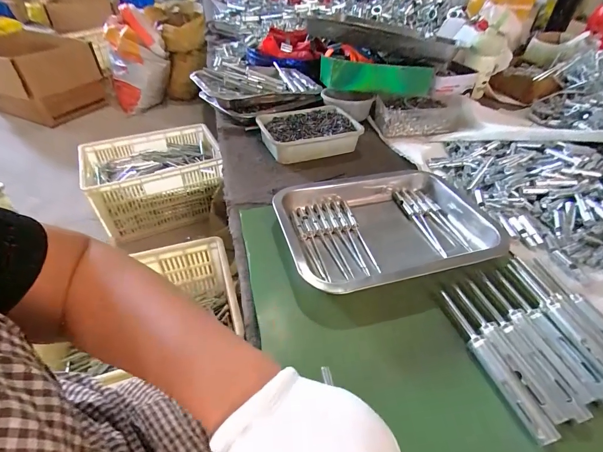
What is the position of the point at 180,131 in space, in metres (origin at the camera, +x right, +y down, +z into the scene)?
(-0.475, -0.372, 1.245)

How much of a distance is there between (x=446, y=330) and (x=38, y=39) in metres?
2.783

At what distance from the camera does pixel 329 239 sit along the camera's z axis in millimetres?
416

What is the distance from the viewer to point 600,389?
0.270 metres

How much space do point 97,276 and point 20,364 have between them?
0.307 ft

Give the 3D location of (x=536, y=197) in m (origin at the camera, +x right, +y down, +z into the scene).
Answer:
(0.335, -0.040, 0.453)

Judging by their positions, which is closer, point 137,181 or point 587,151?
point 587,151

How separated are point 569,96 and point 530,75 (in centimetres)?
12.4

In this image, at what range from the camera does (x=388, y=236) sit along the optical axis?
411mm

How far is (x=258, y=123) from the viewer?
0.594 meters

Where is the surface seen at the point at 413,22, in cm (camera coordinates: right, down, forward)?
(31.4, -56.9, 89.0)

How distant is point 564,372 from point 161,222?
1.162 metres

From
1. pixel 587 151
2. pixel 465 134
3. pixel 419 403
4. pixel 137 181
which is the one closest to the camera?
pixel 419 403

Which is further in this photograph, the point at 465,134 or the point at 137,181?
the point at 137,181

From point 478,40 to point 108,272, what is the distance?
2.850 ft

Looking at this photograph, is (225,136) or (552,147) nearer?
(552,147)

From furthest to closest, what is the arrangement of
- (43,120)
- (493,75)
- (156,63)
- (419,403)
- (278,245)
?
(156,63) > (43,120) > (493,75) > (278,245) > (419,403)

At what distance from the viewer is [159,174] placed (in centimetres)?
105.6

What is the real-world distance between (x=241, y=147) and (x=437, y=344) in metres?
0.471

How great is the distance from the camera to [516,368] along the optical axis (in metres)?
0.283

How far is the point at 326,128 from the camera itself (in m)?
0.583

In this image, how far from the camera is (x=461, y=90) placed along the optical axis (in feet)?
2.312

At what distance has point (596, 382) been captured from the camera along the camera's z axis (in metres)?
0.274
